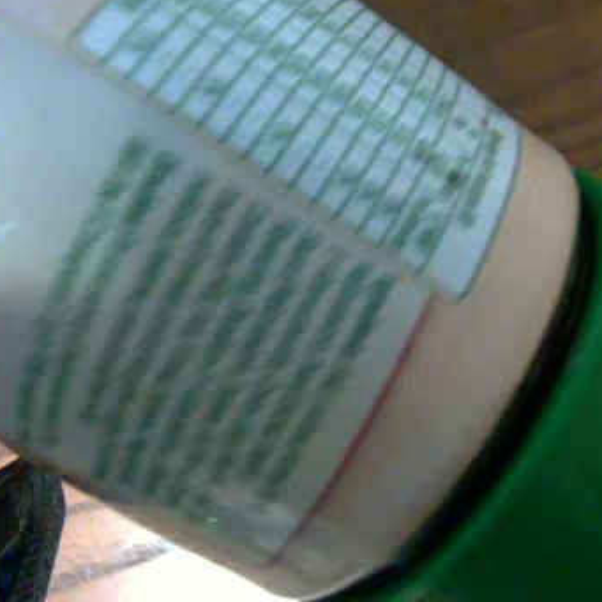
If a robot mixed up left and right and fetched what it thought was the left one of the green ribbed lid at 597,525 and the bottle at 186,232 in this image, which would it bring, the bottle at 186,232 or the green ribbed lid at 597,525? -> the green ribbed lid
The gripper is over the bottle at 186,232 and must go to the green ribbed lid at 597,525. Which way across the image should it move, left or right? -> right
